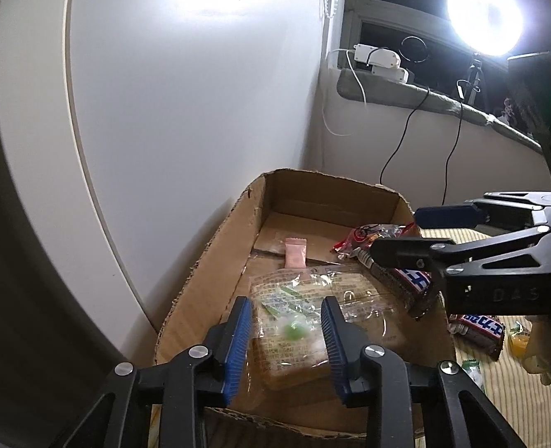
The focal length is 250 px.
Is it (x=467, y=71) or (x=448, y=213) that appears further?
(x=467, y=71)

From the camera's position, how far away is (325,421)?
129 mm

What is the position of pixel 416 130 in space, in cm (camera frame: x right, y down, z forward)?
(34.8, -23.9, 53.5)

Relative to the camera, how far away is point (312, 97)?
562mm

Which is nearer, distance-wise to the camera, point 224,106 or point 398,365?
point 398,365

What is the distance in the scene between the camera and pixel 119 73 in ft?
0.321

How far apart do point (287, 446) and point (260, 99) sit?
0.341 metres

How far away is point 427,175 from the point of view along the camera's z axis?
58.1 centimetres

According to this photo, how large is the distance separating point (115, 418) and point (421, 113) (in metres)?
0.701

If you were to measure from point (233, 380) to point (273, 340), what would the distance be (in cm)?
7.5

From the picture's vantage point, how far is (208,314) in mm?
174

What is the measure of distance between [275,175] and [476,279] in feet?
0.818

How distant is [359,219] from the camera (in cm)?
30.3

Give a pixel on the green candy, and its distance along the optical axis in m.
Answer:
(294, 331), 0.153 m

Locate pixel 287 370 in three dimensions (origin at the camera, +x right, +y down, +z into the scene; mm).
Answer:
(6, 85, 131)

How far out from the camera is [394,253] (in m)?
0.140

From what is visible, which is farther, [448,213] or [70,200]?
[448,213]

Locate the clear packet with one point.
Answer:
(312,319)

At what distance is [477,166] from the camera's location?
51.4 cm
